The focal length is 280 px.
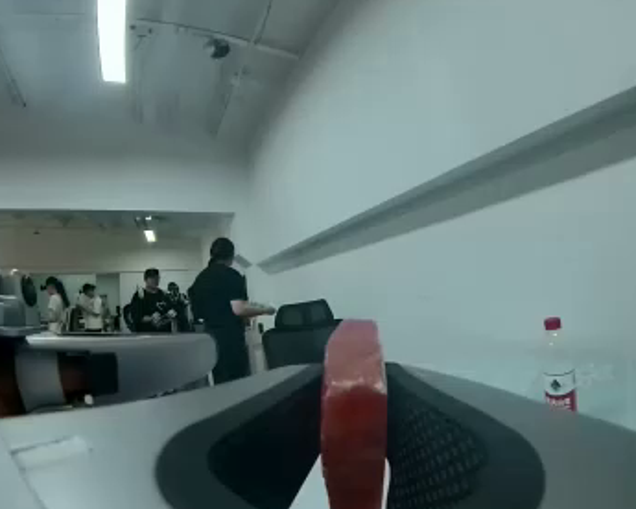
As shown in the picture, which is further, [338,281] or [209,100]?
[209,100]

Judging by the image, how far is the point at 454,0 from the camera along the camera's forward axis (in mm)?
815

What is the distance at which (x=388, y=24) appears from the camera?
3.865 ft

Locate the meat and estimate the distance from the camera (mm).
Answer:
(353, 423), 84 mm

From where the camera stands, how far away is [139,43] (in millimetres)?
1837

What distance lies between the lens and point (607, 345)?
60.2cm

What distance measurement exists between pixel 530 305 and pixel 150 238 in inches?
246.24

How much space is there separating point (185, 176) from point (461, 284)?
125.18 inches

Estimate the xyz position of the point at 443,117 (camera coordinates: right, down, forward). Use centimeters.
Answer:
(50.0, -56.0, 97.7)

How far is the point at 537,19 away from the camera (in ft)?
1.839

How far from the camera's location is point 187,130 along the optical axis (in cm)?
314.5

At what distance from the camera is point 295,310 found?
5.758 feet

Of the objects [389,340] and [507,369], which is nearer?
[507,369]

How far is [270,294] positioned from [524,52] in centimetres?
313.3

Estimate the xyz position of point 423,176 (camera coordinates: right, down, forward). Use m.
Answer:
(0.448, -0.338, 1.109)

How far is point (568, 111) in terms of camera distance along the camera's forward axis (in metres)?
0.566

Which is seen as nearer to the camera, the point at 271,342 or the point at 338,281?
the point at 271,342

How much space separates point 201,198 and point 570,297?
3.455 metres
